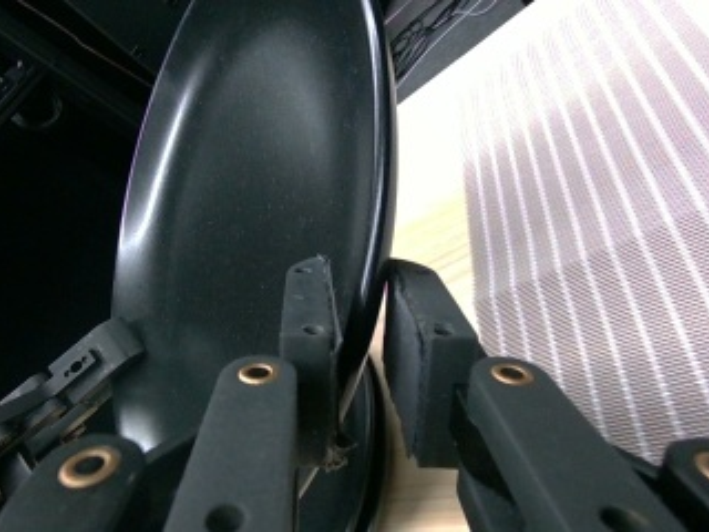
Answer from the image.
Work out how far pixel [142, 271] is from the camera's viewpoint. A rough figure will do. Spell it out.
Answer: Two hundred forty-six millimetres
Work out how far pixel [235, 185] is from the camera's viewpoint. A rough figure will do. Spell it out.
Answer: Two hundred fifteen millimetres
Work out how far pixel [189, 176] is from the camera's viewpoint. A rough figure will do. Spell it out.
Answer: Two hundred forty-four millimetres
